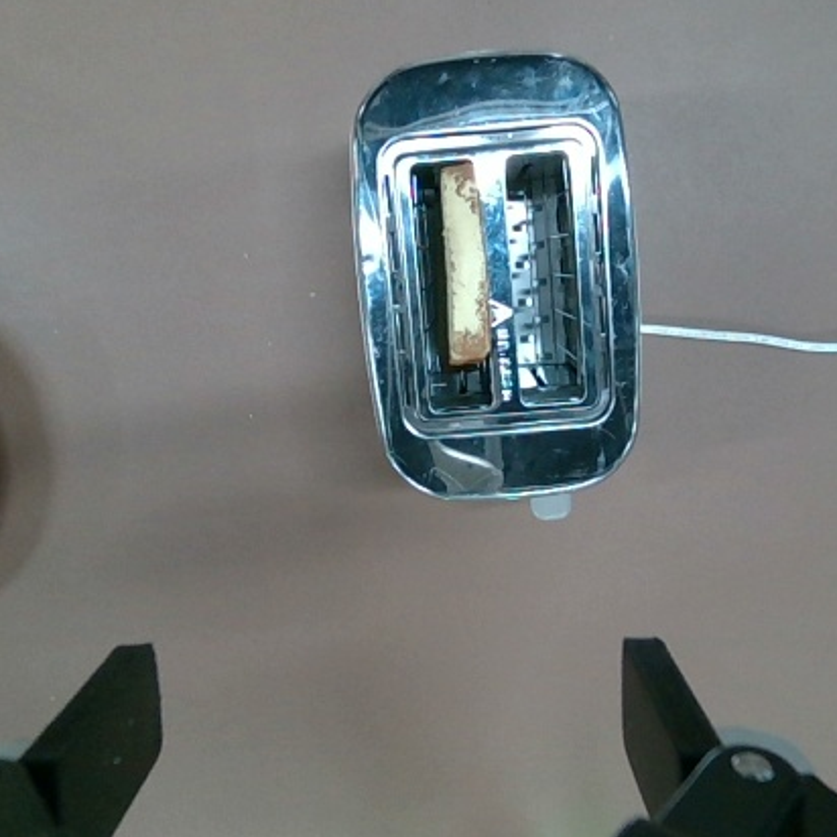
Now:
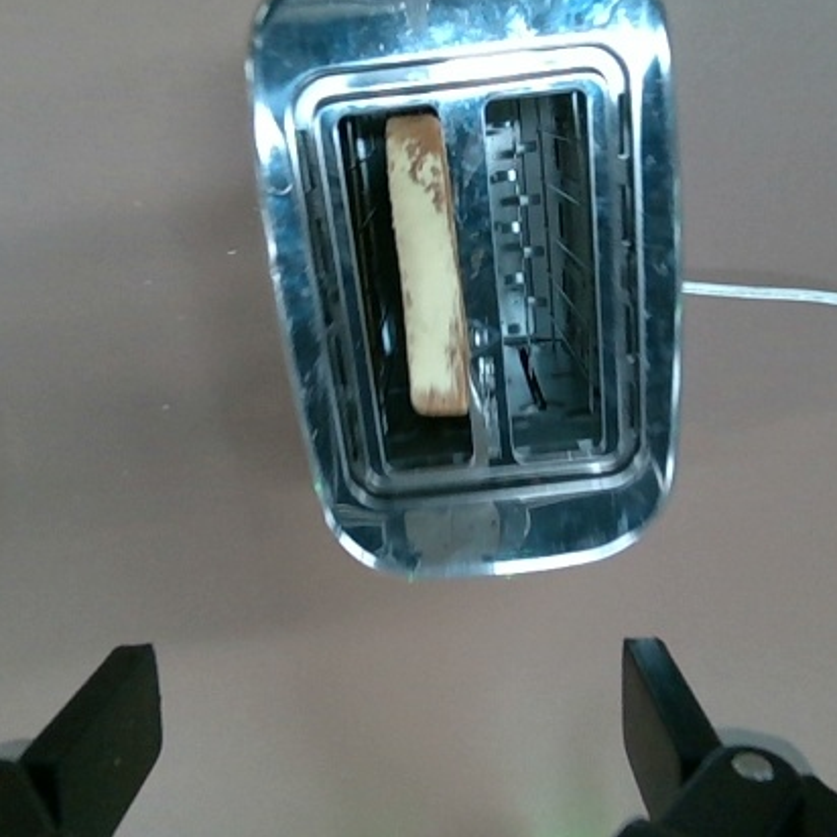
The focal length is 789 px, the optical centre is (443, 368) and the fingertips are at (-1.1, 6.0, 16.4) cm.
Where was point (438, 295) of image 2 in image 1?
[471, 264]
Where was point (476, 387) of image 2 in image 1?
[495, 344]
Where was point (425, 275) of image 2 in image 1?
[464, 252]
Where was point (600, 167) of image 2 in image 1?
[579, 202]
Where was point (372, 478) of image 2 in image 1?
[420, 417]
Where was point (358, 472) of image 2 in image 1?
[410, 412]
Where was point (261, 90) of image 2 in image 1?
[360, 148]
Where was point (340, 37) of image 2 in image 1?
[414, 116]
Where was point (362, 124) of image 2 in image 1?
[425, 175]
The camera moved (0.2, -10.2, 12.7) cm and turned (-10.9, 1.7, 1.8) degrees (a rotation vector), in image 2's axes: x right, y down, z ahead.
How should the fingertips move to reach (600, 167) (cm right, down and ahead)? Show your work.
Same point in image 1: (579, 202)
Lens distortion: small
With the camera's turn undone = (579, 202) rotated by (10.9, -1.7, -1.8) degrees = (555, 34)
Parallax in y = 34 - 167 = -133 px
Pixels from centre = 34 - 368 = -334 px
Depth = (focal length * move down - pixels from centre * move ahead) / parallax = (789 * (-10.2) - (-334) * 12.7) / (-133) = (-8047.8 - (-4241.8)) / (-133) = -3806 / (-133) = 28.6 cm
Right of the camera = (x - centre x) * depth / focal length = (600 - 443) * 28.6 / 789 = 5.7 cm
Down from the camera = (y - centre y) * depth / focal length = (167 - 368) * 28.6 / 789 = -7.3 cm
From the fingertips = (right, down, depth) - fingertips = (5.7, -7.3, 28.6) - (-1.1, 6.0, 16.4) = (6.8, -13.3, 12.2) cm
Between the fingers? no
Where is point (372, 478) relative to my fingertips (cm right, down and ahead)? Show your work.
Same point in image 1: (420, 417)
Lens distortion: small
With the camera's turn undone = (420, 417) rotated by (10.9, -1.7, -1.8) degrees = (395, 267)
Parallax in y = 267 - 478 = -211 px
Pixels from centre = 267 - 368 = -101 px
Depth = (focal length * move down - pixels from centre * move ahead) / parallax = (789 * (-10.2) - (-101) * 12.7) / (-211) = (-8047.8 - (-1282.7)) / (-211) = -6765.1 / (-211) = 32.1 cm
Right of the camera = (x - centre x) * depth / focal length = (372 - 443) * 32.1 / 789 = -2.9 cm
Down from the camera = (y - centre y) * depth / focal length = (478 - 368) * 32.1 / 789 = 4.5 cm
From the fingertips = (right, down, depth) - fingertips = (-2.9, 4.5, 32.1) - (-1.1, 6.0, 16.4) = (-1.8, -1.5, 15.7) cm
Between the fingers? no
